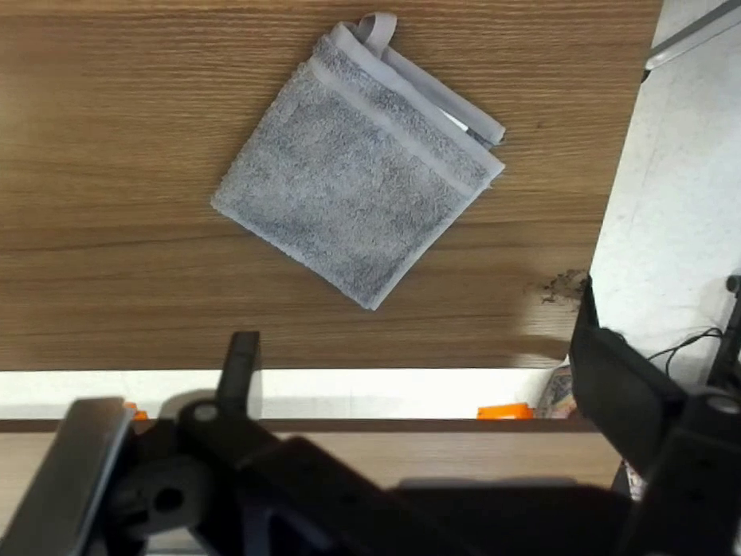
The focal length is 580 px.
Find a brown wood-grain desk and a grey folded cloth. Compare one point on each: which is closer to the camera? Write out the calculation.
Brown wood-grain desk: pixel (52, 240), depth ≈ 52.6 cm
Grey folded cloth: pixel (358, 170), depth ≈ 47.2 cm
Depths: 47.2 < 52.6
Closer: grey folded cloth
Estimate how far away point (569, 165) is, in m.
0.470
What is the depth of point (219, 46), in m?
0.429
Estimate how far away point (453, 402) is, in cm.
149.0
